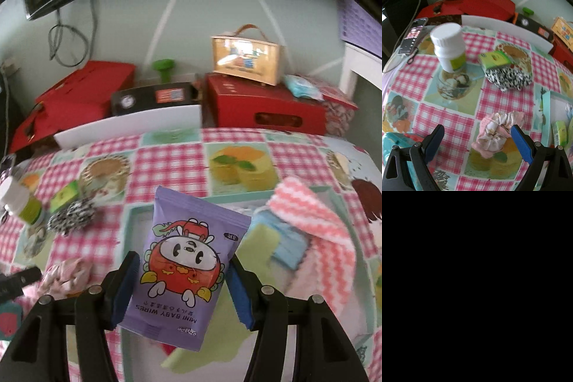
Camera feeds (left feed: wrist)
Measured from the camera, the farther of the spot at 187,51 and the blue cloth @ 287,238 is the spot at 187,51.
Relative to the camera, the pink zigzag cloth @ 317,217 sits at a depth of 175 mm.
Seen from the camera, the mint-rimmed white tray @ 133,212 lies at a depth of 219 mm.
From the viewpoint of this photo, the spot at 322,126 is 411 mm away.
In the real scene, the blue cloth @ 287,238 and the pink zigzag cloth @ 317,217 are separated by 45 mm, point to point.
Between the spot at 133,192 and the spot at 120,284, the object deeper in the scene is the spot at 133,192.
